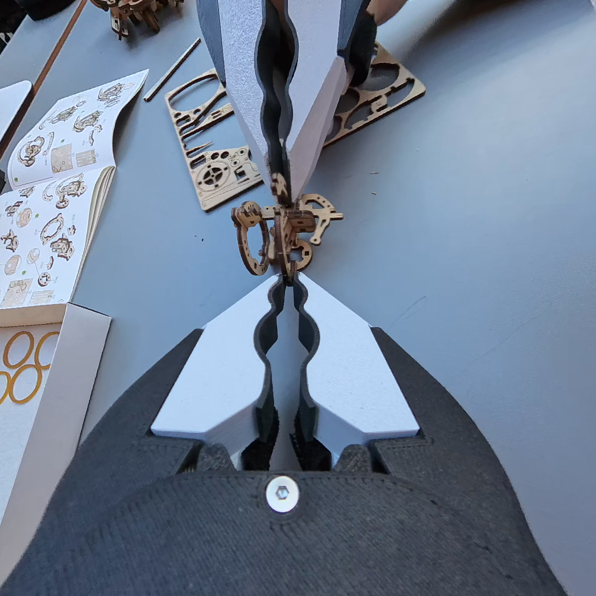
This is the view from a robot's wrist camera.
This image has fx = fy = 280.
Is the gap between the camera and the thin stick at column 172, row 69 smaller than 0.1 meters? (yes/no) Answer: no
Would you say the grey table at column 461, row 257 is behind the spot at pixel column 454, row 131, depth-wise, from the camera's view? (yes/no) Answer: no
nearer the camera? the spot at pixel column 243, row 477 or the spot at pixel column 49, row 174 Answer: the spot at pixel column 243, row 477
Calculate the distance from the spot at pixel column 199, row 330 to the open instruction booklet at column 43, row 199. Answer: roughly 0.281 meters
